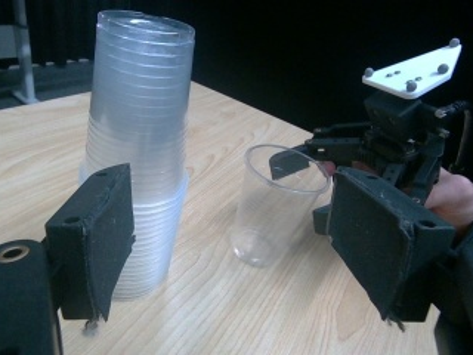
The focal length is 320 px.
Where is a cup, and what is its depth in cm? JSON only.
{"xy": [286, 175], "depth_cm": 29.3}
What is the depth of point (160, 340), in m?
0.216
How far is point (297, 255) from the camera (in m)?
0.312
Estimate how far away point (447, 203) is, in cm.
29.0
